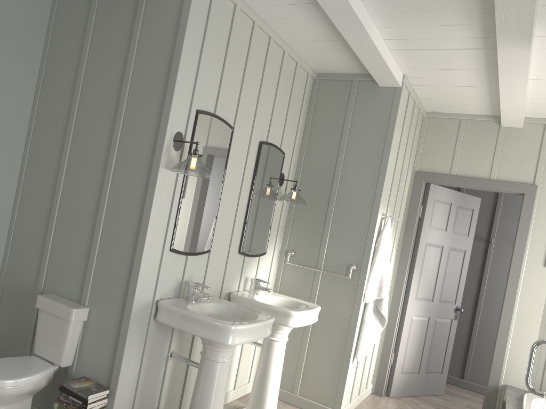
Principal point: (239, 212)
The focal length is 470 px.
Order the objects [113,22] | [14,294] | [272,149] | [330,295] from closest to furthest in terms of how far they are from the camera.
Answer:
1. [113,22]
2. [14,294]
3. [272,149]
4. [330,295]

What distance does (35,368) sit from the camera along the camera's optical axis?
2.56 metres

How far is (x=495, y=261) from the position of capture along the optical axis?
531cm

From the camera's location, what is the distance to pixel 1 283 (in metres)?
3.12

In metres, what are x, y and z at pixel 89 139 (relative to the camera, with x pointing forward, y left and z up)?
(2.84, 0.91, 0.44)

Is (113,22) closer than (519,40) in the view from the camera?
No

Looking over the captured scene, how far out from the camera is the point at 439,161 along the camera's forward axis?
4.47 m

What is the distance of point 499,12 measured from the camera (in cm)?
231

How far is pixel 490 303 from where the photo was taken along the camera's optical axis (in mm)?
5297

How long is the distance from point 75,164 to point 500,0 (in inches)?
95.6

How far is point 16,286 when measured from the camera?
10.0 feet

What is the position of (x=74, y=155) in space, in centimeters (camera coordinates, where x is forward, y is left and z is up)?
(290, 102, 35)

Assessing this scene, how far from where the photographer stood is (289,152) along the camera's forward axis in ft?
12.8

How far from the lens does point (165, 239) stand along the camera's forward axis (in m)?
2.69

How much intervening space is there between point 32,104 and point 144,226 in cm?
131

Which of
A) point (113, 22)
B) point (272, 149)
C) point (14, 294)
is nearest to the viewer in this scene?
point (113, 22)

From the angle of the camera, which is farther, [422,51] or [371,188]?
[371,188]

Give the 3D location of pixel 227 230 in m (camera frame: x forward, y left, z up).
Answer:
(3.26, 0.08, -0.13)

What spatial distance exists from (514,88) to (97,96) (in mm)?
2795

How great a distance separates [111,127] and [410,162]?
2.83 metres

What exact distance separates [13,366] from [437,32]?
3111 mm

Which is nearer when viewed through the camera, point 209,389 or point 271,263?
point 209,389

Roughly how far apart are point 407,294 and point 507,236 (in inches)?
64.7
